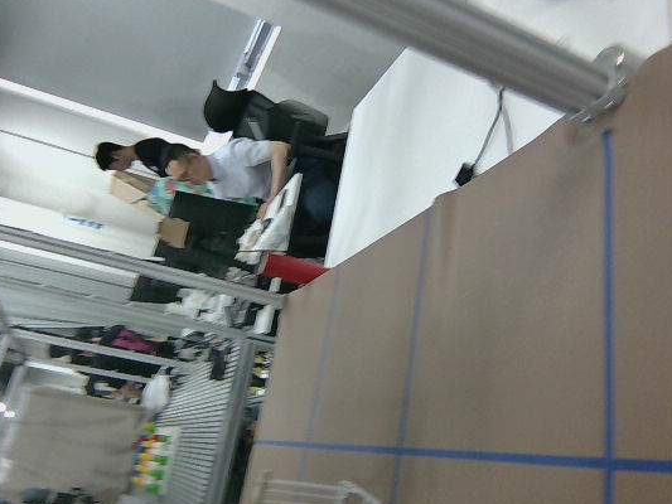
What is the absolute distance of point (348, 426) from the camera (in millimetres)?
983

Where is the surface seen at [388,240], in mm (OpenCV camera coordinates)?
(96, -22, 1049)

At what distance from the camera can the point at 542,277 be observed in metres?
0.658

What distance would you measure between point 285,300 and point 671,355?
108.1cm

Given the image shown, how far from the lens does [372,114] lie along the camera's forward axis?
1630 millimetres

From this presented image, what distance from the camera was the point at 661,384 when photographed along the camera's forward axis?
488 mm

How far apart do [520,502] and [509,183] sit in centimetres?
38.8

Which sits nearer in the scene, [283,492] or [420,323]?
[420,323]

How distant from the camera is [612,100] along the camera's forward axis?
62.3 cm

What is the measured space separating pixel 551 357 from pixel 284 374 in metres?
0.819

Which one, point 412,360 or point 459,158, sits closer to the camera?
point 412,360

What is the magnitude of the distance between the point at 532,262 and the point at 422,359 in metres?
0.235

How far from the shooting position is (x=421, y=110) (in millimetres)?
1344

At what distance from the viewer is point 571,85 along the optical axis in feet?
2.018

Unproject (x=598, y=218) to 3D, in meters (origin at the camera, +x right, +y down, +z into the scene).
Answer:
(0.276, -0.035, 0.604)

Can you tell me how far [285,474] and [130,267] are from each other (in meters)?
0.761

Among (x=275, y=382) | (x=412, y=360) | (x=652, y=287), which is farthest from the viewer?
(x=275, y=382)

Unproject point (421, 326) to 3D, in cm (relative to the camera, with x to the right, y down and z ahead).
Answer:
(12.7, 11.1, 86.4)

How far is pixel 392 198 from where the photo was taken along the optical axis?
52.91 inches

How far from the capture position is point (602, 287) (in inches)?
22.64

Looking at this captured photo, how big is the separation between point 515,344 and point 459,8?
1.222 feet

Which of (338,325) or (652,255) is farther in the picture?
(338,325)

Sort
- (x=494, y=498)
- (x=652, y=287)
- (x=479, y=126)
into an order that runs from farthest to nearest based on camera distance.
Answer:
(x=479, y=126), (x=494, y=498), (x=652, y=287)
